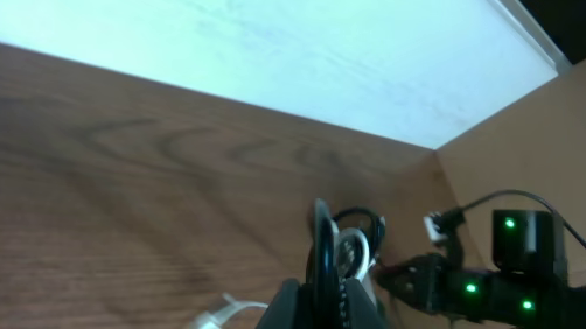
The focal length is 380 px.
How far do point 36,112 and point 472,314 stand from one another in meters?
0.527

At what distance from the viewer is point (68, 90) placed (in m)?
0.458

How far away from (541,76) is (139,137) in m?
0.849

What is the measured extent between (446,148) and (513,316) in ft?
2.365

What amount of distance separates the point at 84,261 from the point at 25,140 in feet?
0.455

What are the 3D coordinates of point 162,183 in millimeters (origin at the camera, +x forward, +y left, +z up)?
(476, 158, -24)

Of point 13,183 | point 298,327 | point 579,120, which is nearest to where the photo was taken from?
point 298,327

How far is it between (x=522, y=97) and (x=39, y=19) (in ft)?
3.154

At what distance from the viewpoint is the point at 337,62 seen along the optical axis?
60.6 cm

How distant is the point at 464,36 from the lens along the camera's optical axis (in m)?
0.621

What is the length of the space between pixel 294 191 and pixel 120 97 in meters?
0.284

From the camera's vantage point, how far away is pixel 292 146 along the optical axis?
670mm

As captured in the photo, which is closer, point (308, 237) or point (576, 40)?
point (308, 237)

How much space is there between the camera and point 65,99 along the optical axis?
0.451 metres

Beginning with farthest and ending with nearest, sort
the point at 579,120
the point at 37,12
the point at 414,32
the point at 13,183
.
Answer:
the point at 579,120, the point at 414,32, the point at 37,12, the point at 13,183

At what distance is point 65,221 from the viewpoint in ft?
1.279

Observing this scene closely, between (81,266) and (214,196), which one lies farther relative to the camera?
(214,196)

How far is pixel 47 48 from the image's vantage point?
45.5 centimetres

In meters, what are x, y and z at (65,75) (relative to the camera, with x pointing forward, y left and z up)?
(0.465, 0.266, 0.105)

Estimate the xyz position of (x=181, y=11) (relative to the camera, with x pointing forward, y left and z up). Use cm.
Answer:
(45.0, 12.8, 17.8)

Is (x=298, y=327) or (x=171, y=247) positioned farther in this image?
(x=171, y=247)

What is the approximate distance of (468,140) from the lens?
996 millimetres

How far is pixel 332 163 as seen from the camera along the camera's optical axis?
0.719 meters
